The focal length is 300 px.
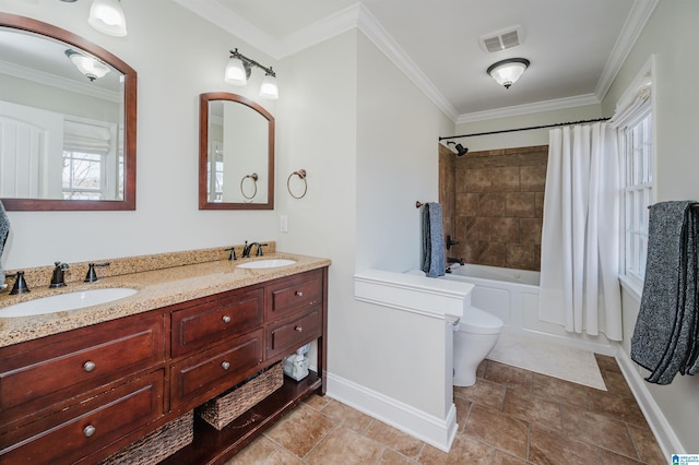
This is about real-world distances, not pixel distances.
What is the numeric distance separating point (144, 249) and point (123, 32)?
3.31 ft

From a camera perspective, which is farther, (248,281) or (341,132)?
(341,132)

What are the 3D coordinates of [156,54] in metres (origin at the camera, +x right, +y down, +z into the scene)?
(-1.02, -0.95, 1.61)

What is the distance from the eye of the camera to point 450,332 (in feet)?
5.48

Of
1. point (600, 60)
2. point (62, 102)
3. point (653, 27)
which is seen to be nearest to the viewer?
point (62, 102)

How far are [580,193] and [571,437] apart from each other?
198 cm

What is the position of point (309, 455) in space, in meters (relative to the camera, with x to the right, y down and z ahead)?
(-0.20, 1.12, 1.52)

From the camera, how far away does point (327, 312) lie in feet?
6.66

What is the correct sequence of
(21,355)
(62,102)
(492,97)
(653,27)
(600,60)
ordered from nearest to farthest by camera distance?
(21,355), (62,102), (653,27), (600,60), (492,97)

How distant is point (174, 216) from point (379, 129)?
1.42 metres

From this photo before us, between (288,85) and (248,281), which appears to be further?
(288,85)

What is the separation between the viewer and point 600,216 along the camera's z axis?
2.62m

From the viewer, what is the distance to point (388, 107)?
7.38 feet

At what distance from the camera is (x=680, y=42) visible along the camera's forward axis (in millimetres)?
1407

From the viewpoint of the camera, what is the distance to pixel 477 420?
5.87 ft

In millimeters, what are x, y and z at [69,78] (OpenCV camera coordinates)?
(-1251, -690, 1355)

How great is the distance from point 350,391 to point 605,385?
6.01 feet

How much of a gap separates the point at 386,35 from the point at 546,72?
1.59 meters

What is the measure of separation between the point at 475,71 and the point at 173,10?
230 centimetres

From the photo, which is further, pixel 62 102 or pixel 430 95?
pixel 430 95

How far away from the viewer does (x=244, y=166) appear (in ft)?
6.79

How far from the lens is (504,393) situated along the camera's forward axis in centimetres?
206

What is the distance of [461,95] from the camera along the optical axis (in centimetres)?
318
